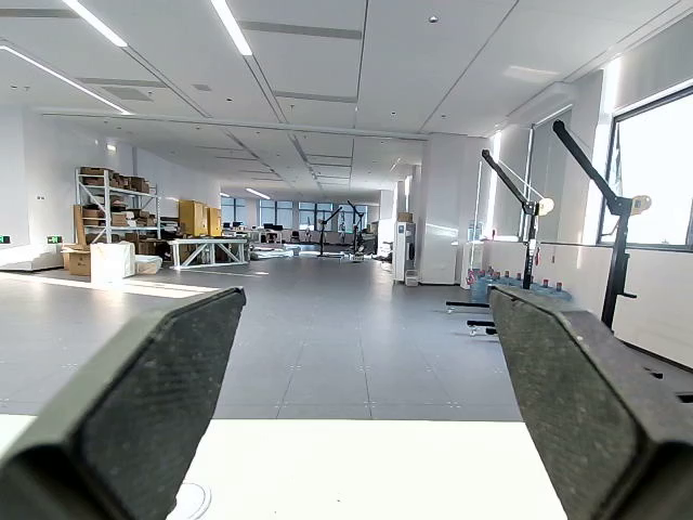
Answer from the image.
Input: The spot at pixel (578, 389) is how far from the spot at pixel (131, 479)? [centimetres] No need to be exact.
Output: 9 cm.
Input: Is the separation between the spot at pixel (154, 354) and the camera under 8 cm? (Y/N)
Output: Y.
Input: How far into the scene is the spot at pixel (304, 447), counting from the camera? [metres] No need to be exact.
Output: 0.34 m.
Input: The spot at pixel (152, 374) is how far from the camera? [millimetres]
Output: 63 mm.
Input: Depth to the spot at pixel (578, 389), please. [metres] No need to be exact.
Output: 0.06 m.
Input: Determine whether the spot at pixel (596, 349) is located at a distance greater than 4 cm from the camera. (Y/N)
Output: Y.
